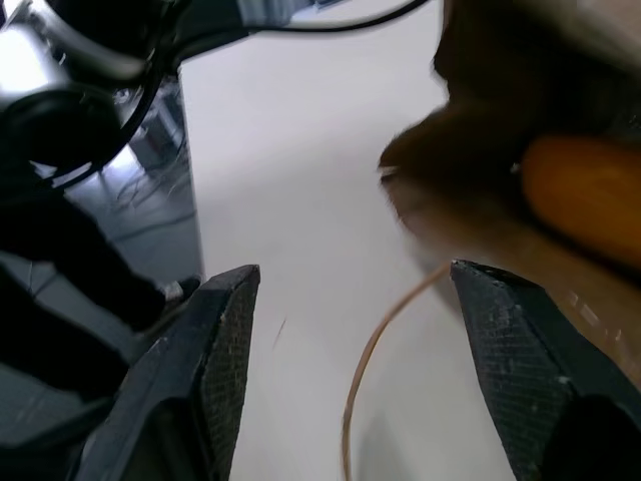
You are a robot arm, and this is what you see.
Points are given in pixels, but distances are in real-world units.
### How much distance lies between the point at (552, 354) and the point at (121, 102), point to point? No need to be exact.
254mm

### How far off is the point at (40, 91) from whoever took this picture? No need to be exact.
216mm

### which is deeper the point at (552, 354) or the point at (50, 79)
the point at (50, 79)

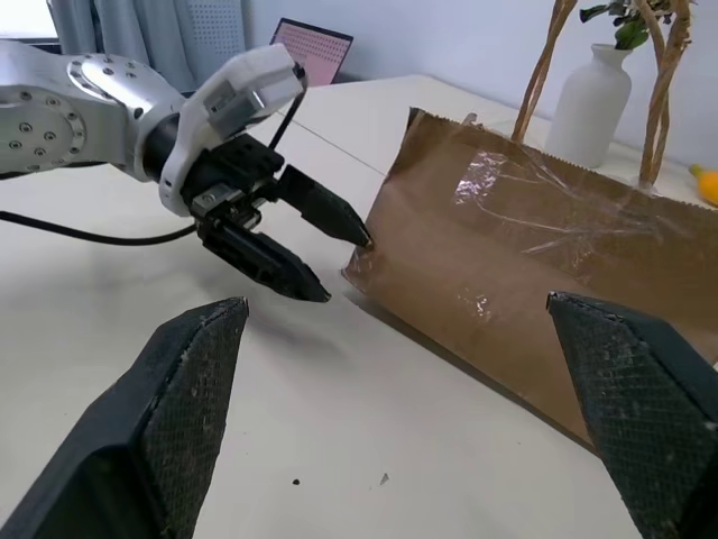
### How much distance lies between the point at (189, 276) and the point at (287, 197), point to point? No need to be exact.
94mm

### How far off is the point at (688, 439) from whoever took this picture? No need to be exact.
60mm

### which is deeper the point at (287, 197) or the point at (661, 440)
the point at (287, 197)

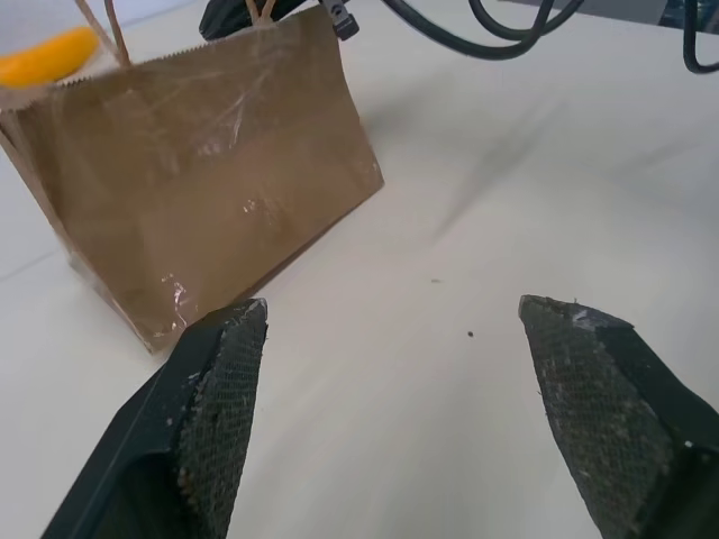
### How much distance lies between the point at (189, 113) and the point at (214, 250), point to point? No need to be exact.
75mm

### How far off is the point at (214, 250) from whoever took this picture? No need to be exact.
252mm

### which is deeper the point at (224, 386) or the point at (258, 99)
the point at (258, 99)

